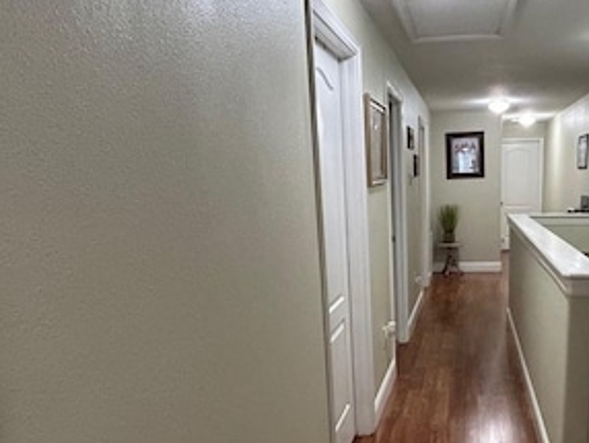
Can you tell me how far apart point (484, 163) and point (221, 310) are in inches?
275

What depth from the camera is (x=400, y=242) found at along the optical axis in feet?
13.3

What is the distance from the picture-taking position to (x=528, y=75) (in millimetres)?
4672

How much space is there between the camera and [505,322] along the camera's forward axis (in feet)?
15.5

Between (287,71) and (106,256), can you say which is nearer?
(106,256)

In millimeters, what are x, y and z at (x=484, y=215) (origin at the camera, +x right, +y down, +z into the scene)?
(2855, -91, 7519)

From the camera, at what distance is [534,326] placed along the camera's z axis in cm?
289

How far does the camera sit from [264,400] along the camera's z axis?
4.64 ft

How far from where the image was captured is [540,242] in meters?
2.77

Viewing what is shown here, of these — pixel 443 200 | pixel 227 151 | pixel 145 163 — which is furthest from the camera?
pixel 443 200

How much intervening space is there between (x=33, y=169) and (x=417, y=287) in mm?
4817

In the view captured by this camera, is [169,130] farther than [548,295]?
No

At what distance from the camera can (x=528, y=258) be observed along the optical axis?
3.29 metres

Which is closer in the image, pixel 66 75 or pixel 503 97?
pixel 66 75

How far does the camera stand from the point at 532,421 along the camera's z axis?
265 centimetres

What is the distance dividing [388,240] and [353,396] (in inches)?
46.2

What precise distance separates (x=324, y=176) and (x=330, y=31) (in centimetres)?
56

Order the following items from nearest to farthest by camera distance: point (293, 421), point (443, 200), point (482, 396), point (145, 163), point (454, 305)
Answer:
1. point (145, 163)
2. point (293, 421)
3. point (482, 396)
4. point (454, 305)
5. point (443, 200)

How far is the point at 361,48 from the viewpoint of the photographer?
2720 mm

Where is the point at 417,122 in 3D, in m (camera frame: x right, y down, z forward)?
(1.27, -0.97, 5.31)

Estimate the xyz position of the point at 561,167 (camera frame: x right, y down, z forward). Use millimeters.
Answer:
(4028, -821, 7441)

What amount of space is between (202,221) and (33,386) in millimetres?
491

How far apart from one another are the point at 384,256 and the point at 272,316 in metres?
1.95
